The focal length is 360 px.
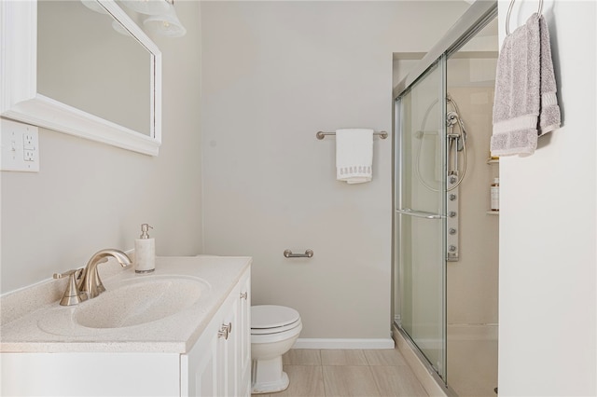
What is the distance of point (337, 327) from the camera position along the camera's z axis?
8.61 feet

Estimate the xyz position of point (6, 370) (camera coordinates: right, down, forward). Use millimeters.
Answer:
(-618, 364, 770)

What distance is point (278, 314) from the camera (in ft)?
7.02

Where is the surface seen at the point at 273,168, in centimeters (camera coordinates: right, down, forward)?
(-18, -22, 260)

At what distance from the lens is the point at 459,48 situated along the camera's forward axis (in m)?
1.78

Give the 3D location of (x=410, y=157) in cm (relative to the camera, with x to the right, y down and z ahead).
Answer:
(75, -27, 243)

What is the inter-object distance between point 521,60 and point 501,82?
11 cm

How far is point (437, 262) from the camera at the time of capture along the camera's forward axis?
1993 millimetres

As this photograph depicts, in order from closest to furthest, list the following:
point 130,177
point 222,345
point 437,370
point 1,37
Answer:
point 1,37 < point 222,345 < point 130,177 < point 437,370

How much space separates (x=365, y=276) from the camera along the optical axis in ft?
8.60

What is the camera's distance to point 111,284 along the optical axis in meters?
1.23

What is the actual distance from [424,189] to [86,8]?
6.05 ft

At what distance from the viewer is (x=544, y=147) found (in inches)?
38.1

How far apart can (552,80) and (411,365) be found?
195cm

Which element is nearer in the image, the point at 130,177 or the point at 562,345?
the point at 562,345

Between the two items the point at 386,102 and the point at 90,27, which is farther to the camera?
the point at 386,102

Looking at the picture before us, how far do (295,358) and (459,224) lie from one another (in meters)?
1.39

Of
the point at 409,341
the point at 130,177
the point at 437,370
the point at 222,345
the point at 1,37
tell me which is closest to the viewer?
the point at 1,37

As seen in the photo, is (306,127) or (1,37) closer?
(1,37)

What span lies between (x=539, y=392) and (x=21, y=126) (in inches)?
60.3

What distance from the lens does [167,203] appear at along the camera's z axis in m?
1.95

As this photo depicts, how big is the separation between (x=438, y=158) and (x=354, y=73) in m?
0.98

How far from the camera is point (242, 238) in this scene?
261 cm
